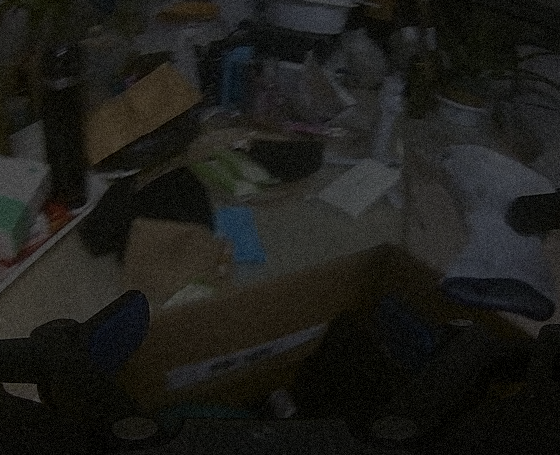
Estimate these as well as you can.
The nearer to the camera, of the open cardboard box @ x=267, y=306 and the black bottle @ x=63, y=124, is the open cardboard box.
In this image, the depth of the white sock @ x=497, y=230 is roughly 20 cm.
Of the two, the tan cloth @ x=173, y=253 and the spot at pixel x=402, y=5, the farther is the spot at pixel x=402, y=5.
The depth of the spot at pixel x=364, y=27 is 143 cm.
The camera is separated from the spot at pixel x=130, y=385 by 26 cm.
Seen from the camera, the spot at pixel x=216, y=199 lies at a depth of 67 cm.
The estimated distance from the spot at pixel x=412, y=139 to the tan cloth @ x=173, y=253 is 121 cm.
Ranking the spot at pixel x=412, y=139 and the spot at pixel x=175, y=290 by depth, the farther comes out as the spot at pixel x=412, y=139.
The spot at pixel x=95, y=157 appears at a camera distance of 62 cm.
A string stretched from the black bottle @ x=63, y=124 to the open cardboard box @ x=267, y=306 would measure 42 cm.
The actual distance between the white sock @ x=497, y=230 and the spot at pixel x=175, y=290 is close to 37 cm.
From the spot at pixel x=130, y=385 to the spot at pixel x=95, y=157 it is 46 cm.
